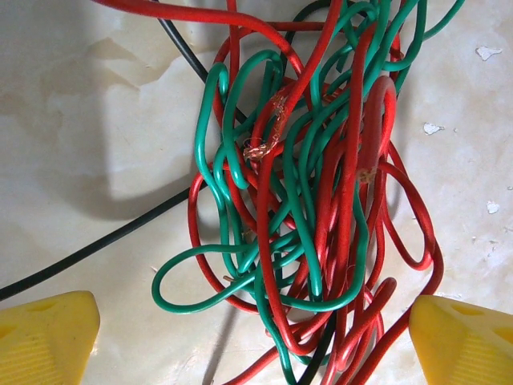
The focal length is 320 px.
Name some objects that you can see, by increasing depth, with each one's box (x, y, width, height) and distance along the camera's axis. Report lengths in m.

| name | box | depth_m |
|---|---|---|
| green wire | [151, 0, 313, 384] | 0.096 |
| black wire | [297, 311, 40, 74] | 0.099 |
| black wire | [0, 20, 247, 282] | 0.102 |

